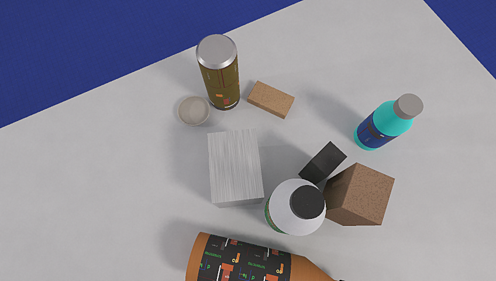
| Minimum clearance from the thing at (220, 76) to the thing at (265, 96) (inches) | 0.5 |
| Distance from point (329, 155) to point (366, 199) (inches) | 2.8 |
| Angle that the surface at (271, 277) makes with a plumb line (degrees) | 85 |
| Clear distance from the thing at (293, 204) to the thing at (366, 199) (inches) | 0.6 |
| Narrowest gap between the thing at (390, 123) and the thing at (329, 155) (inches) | 2.7 |
